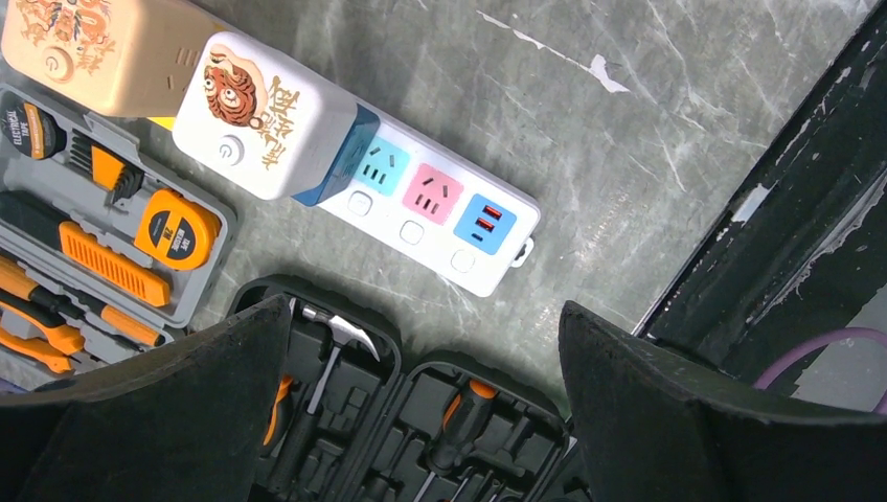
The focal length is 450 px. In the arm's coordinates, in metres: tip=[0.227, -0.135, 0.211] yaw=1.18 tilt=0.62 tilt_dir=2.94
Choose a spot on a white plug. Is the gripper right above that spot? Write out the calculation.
White plug: pixel (267, 115)
Spot straight below the gripper: (466, 210)
Offset right in the picture ≈ -0.076 m
Offset up in the picture ≈ 0.062 m
Picture right, in the arm's axes = (cos(yaw), sin(yaw)) = (cos(1.18), sin(1.18)) = (0.381, 0.925)
Picture up, in the arm's axes = (-sin(yaw), cos(yaw)) = (-0.925, 0.381)
Move = offset right * picture right + offset up * picture up = -0.076 * (0.381, 0.925) + 0.062 * (-0.925, 0.381) = (-0.086, -0.047) m
Target = tip + move = (0.227, -0.135) + (-0.086, -0.047) = (0.141, -0.182) m
Length of the move = sqrt((-0.086)^2 + (-0.047)^2) = 0.098 m
Lined up (within 0.02 m)? 0.098 >= 0.02, so no
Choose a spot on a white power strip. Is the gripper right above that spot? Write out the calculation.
White power strip: pixel (445, 225)
Spot straight below the gripper: (466, 210)
Offset right in the picture ≈ -0.015 m
Offset up in the picture ≈ -0.011 m
Picture right, in the arm's axes = (cos(yaw), sin(yaw)) = (cos(1.18), sin(1.18)) = (0.381, 0.925)
Picture up, in the arm's axes = (-sin(yaw), cos(yaw)) = (-0.925, 0.381)
Move = offset right * picture right + offset up * picture up = -0.015 * (0.381, 0.925) + (-0.011) * (-0.925, 0.381) = (0.004, -0.018) m
Target = tip + move = (0.227, -0.135) + (0.004, -0.018) = (0.231, -0.153) m
Length of the move = sqrt(0.004^2 + (-0.018)^2) = 0.018 m
Lined up (within 0.02 m)? 0.018 < 0.02, so yes
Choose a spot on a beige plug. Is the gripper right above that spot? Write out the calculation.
Beige plug: pixel (99, 47)
Spot straight below the gripper: (466, 210)
Offset right in the picture ≈ -0.149 m
Offset up in the picture ≈ 0.088 m
Picture right, in the arm's axes = (cos(yaw), sin(yaw)) = (cos(1.18), sin(1.18)) = (0.381, 0.925)
Picture up, in the arm's axes = (-sin(yaw), cos(yaw)) = (-0.925, 0.381)
Move = offset right * picture right + offset up * picture up = -0.149 * (0.381, 0.925) + 0.088 * (-0.925, 0.381) = (-0.138, -0.104) m
Target = tip + move = (0.227, -0.135) + (-0.138, -0.104) = (0.089, -0.239) m
Length of the move = sqrt((-0.138)^2 + (-0.104)^2) = 0.173 m
Lined up (within 0.02 m)? 0.173 >= 0.02, so no
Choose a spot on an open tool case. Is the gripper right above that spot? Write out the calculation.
Open tool case: pixel (115, 246)
Spot straight below the gripper: (466, 210)
Offset right in the picture ≈ -0.291 m
Offset up in the picture ≈ -0.042 m
Picture right, in the arm's axes = (cos(yaw), sin(yaw)) = (cos(1.18), sin(1.18)) = (0.381, 0.925)
Picture up, in the arm's axes = (-sin(yaw), cos(yaw)) = (-0.925, 0.381)
Move = offset right * picture right + offset up * picture up = -0.291 * (0.381, 0.925) + (-0.042) * (-0.925, 0.381) = (-0.072, -0.285) m
Target = tip + move = (0.227, -0.135) + (-0.072, -0.285) = (0.155, -0.420) m
Length of the move = sqrt((-0.072)^2 + (-0.285)^2) = 0.294 m
Lined up (within 0.02 m)? 0.294 >= 0.02, so no
